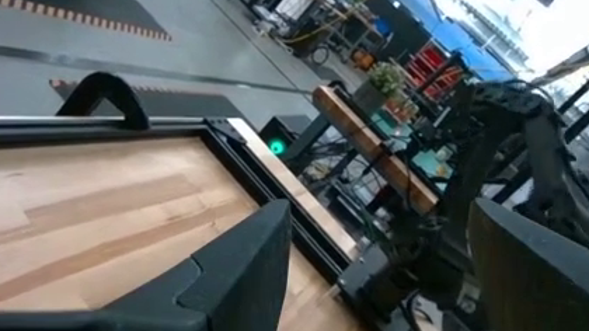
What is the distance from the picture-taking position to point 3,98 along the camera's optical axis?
1.875 meters

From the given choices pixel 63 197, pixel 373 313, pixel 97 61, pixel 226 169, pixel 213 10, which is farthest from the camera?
pixel 213 10

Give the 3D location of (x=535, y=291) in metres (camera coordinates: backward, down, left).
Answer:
(-0.074, 0.021, -0.041)

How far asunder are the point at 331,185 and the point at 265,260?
273.6 centimetres

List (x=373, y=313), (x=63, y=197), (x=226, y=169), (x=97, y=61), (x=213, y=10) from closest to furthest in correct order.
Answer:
(x=63, y=197) < (x=373, y=313) < (x=226, y=169) < (x=97, y=61) < (x=213, y=10)

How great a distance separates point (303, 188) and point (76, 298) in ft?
1.638

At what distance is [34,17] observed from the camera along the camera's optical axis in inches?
97.77

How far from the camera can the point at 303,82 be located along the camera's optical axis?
17.438 feet

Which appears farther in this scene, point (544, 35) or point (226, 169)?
point (544, 35)

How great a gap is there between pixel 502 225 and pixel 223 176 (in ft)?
2.056

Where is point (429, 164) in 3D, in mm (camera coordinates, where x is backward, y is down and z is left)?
(-1923, -3, -588)

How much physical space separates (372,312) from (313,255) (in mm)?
115

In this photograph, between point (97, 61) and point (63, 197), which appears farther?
point (97, 61)

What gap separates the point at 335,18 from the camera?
208.74 inches

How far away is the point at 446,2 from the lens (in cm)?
485.0

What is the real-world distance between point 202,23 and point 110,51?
6.127ft

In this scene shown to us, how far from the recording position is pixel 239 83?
3894mm

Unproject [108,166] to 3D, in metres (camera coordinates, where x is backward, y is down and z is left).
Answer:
(-0.532, 0.000, 0.206)

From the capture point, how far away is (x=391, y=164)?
1.636 metres

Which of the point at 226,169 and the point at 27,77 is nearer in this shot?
the point at 226,169

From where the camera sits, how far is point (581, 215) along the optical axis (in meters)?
0.458

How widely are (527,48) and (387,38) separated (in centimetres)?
154.9

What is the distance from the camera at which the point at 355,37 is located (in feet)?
17.347
